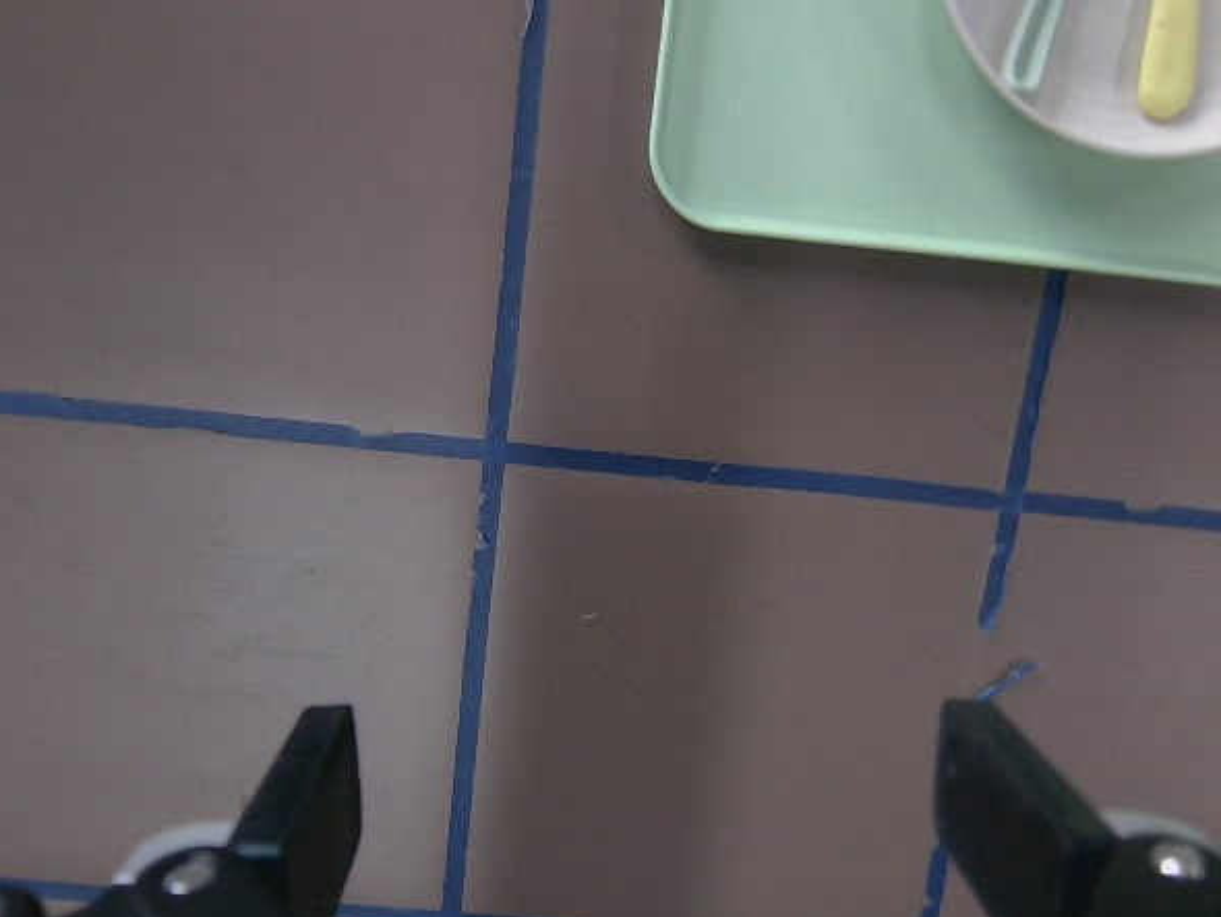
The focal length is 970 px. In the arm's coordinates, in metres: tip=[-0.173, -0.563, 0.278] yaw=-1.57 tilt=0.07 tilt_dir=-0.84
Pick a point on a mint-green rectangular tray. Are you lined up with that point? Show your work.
Mint-green rectangular tray: pixel (841, 123)
Spot straight below the gripper: (581, 482)
Error right in the picture: about 0.113 m
Error up in the picture: about 0.154 m
Picture right, in the arm's axes = (cos(yaw), sin(yaw)) = (cos(-1.57), sin(-1.57)) = (0.001, -1.000)
Picture up, in the arm's axes = (-sin(yaw), cos(yaw)) = (1.000, 0.001)
Move = error right * picture right + error up * picture up = 0.113 * (0.001, -1.000) + 0.154 * (1.000, 0.001) = (0.154, -0.113) m
Goal = tip + move = (-0.173, -0.563) + (0.154, -0.113) = (-0.019, -0.676) m
Distance to move = sqrt(0.154^2 + (-0.113)^2) = 0.191 m
Lined up (within 0.02 m)? 0.191 >= 0.02, so no
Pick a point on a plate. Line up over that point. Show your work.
Plate: pixel (1062, 61)
Spot straight below the gripper: (581, 482)
Error right in the picture: about 0.206 m
Error up in the picture: about 0.178 m
Picture right, in the arm's axes = (cos(yaw), sin(yaw)) = (cos(-1.57), sin(-1.57)) = (0.001, -1.000)
Picture up, in the arm's axes = (-sin(yaw), cos(yaw)) = (1.000, 0.001)
Move = error right * picture right + error up * picture up = 0.206 * (0.001, -1.000) + 0.178 * (1.000, 0.001) = (0.178, -0.206) m
Goal = tip + move = (-0.173, -0.563) + (0.178, -0.206) = (0.005, -0.769) m
Distance to move = sqrt(0.178^2 + (-0.206)^2) = 0.272 m
Lined up before the move (within 0.02 m)? 0.272 >= 0.02, so no
